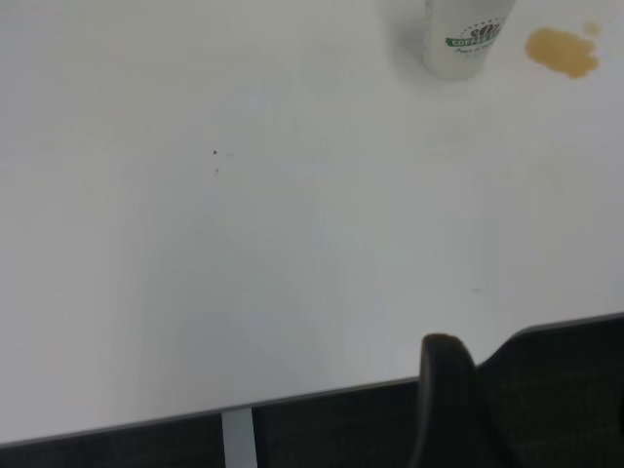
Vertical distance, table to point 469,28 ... 8.7 centimeters
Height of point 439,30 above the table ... 7.0 centimeters
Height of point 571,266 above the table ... 0.0 centimeters
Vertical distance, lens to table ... 47.3 centimeters
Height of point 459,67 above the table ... 2.6 centimeters
